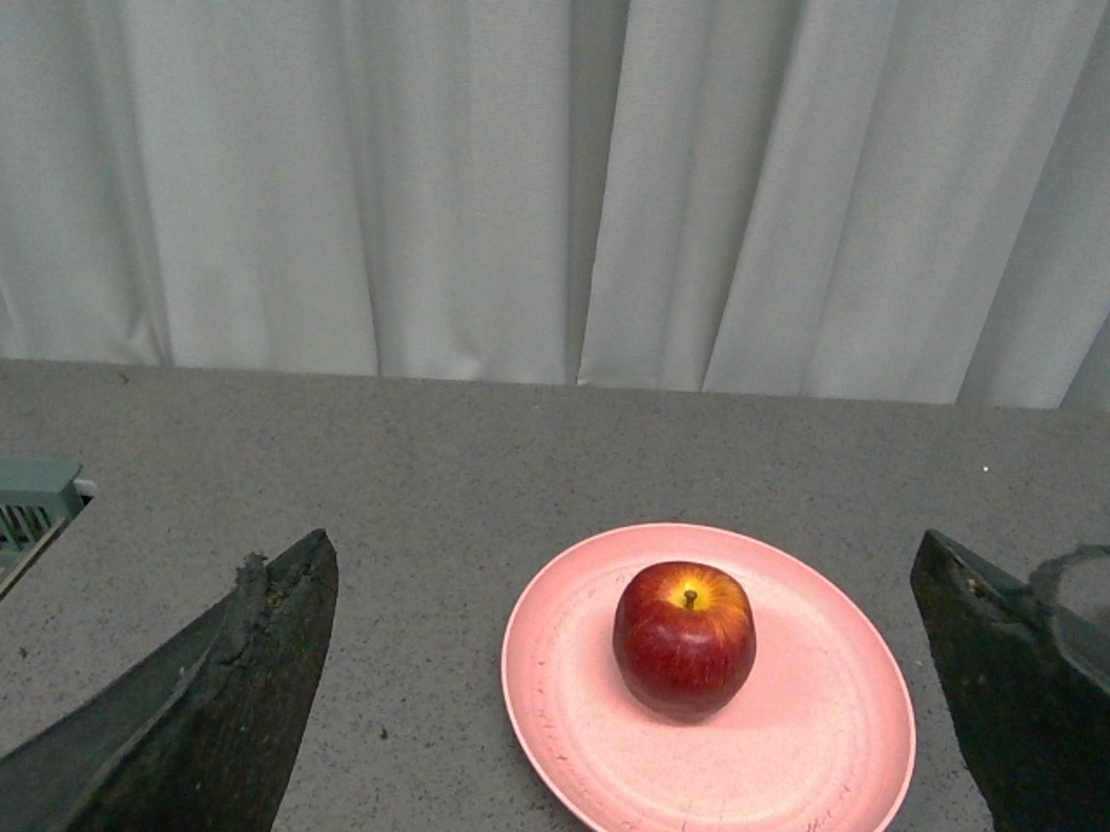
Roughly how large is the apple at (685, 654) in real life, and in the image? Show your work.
Real size ≈ 7.8 cm
Edges: (685, 562), (685, 713)
Size in the image = 713 - 562 = 151 px
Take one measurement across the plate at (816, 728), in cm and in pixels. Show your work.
Real size ≈ 22.6 cm
Edges: (502, 677), (902, 677)
Size in the image = 902 - 502 = 400 px
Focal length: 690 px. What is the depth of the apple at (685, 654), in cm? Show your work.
Depth = focal length · real size / size in the image = 690 · 7.8 / 151 = 35.6 cm
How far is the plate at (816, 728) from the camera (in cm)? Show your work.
Depth = focal length · real size / size in the image = 690 · 22.6 / 400 = 39.0 cm
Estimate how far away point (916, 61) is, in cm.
54.1
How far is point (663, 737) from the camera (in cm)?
37.5
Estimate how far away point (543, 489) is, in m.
0.559
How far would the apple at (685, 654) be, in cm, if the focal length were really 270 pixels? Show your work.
Depth = focal length · real size / size in the image = 270 · 7.8 / 151 = 13.9 cm
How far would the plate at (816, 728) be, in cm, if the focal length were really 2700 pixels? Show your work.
Depth = focal length · real size / size in the image = 2700 · 22.6 / 400 = 152.6 cm
